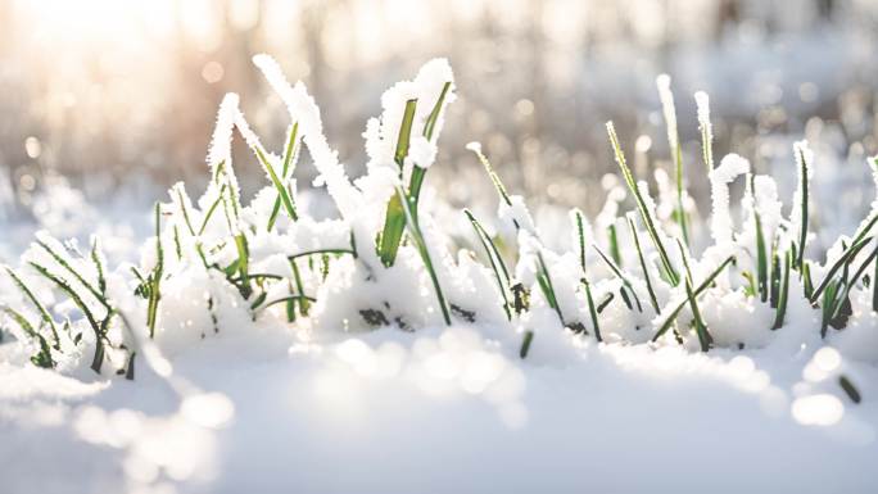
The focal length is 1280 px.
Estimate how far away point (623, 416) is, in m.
0.30
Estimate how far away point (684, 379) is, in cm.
31.7
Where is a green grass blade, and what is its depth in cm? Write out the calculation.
Position in the image: (642, 207)
Opposite edges: (607, 122), (675, 285)
Apparent span = √((675 − 607)² + (285 − 122)²) = 177 px
Real span ≈ 5.5 cm
Distance = focal length × real span / apparent span = 1280 × 5.5 / 177 = 39.8 cm
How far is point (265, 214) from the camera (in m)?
0.40
